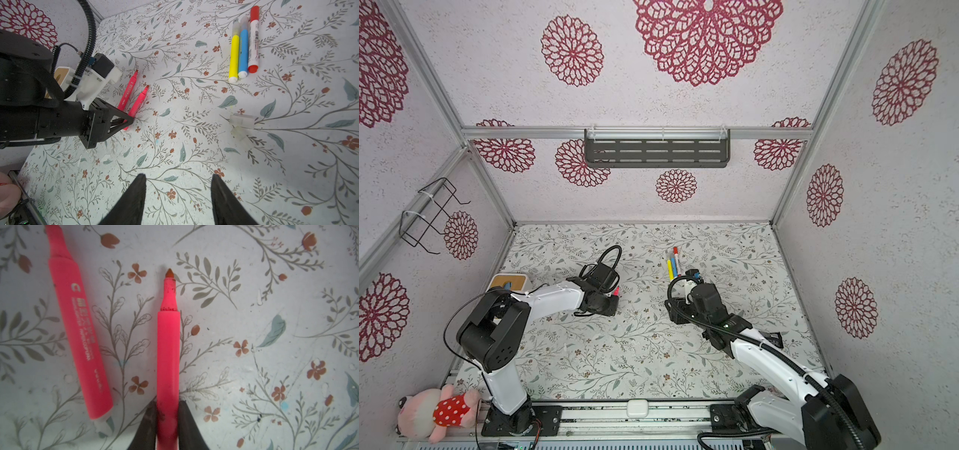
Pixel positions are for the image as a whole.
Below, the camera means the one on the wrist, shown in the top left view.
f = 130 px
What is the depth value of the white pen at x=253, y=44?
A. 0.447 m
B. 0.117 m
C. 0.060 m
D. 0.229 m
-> D.
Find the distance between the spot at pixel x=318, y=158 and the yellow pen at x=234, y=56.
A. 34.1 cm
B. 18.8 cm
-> B.
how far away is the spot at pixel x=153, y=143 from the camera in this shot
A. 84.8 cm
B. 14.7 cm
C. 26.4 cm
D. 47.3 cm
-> C.
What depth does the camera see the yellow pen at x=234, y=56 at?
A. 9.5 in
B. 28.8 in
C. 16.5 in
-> A.
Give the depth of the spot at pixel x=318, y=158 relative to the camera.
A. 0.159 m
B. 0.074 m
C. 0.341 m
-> A.
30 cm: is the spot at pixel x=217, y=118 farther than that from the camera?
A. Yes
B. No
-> B.
